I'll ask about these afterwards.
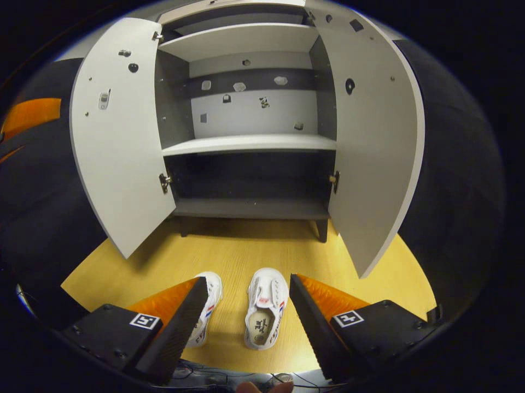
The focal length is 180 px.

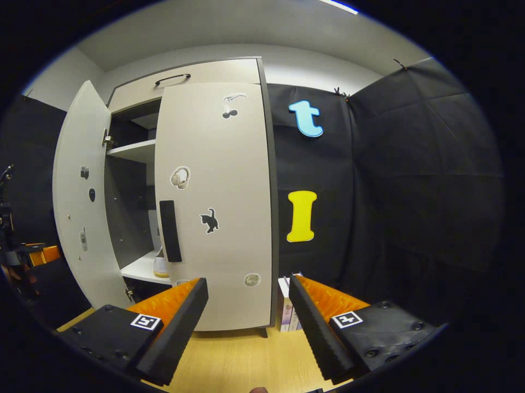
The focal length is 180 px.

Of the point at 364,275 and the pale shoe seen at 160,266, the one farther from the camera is the point at 364,275.
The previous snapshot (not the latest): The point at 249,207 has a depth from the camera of 0.503 metres.
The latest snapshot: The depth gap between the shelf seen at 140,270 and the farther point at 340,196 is 0.563 metres.
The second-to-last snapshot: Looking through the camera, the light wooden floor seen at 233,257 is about 0.478 metres away.
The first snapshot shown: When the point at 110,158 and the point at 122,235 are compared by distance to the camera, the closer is the point at 110,158.
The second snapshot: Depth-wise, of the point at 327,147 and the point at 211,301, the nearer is the point at 211,301.
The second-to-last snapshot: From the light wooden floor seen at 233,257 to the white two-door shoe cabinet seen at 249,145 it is 0.351 metres.
